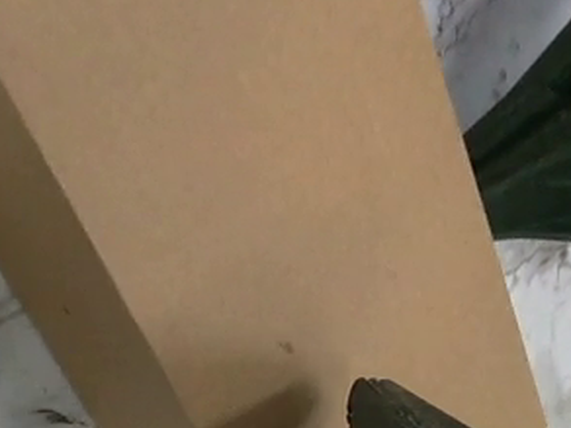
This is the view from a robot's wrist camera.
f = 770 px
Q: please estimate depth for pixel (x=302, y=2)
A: The depth is 0.150 meters.
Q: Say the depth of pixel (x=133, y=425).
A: Around 0.160 meters.
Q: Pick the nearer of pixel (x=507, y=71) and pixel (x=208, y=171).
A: The closer one is pixel (x=208, y=171).
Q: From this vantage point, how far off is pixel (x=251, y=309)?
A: 0.144 meters.
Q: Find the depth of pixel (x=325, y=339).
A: The depth is 0.157 meters.
